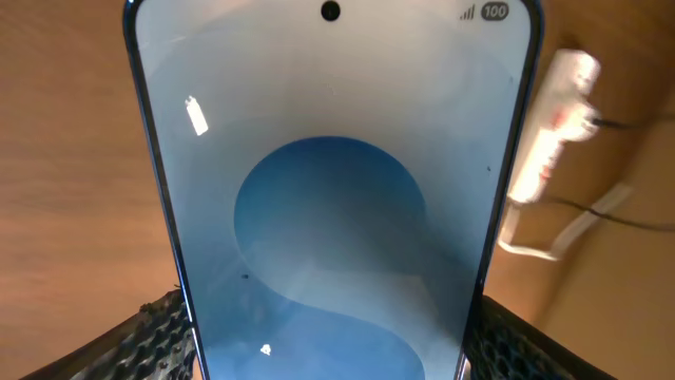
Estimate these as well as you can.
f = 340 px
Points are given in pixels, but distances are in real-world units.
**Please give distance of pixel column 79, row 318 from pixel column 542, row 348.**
I get 34.9 centimeters.

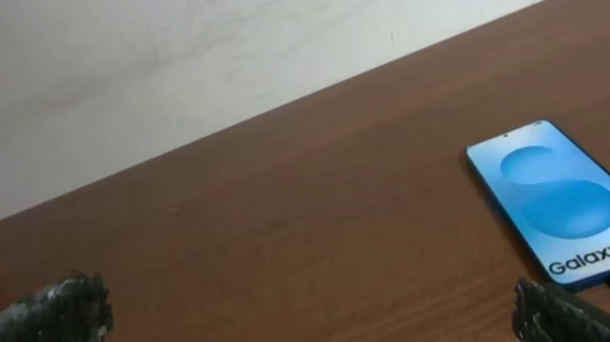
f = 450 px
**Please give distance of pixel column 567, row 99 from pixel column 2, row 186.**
I get 74.4 centimeters.

